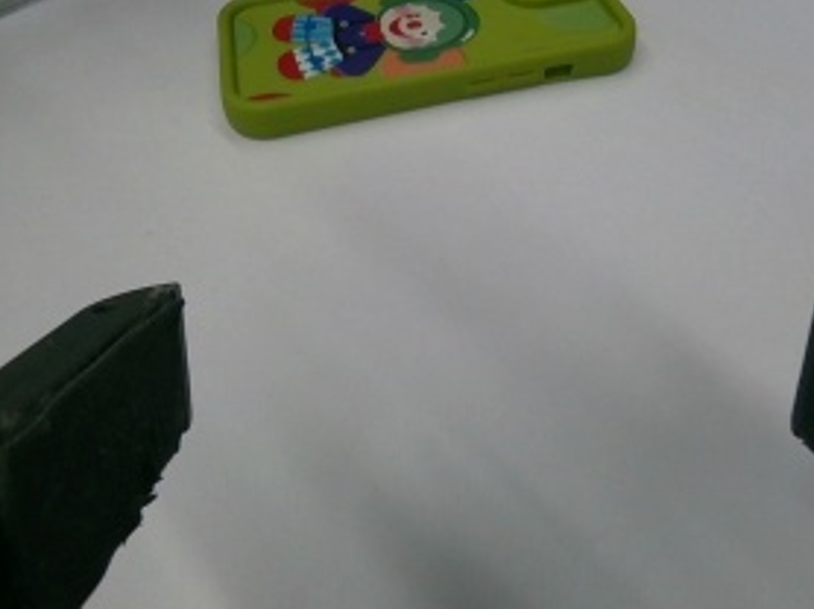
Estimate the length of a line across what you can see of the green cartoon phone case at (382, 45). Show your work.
True size ≈ 14.8 cm
Edges: (224, 72), (622, 5)
Apparent size = sqrt((622 - 224)^2 + (72 - 5)^2) = 404 px
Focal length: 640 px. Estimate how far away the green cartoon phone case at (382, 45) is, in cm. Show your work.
Distance = focal length * true size / apparent size = 640 * 14.8 / 404 = 23.4 cm
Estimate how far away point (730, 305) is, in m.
0.170
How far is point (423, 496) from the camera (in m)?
0.145
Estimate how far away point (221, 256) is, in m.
0.192
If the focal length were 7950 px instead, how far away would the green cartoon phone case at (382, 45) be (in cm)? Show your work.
Distance = focal length * true size / apparent size = 7950 * 14.8 / 404 = 291.2 cm
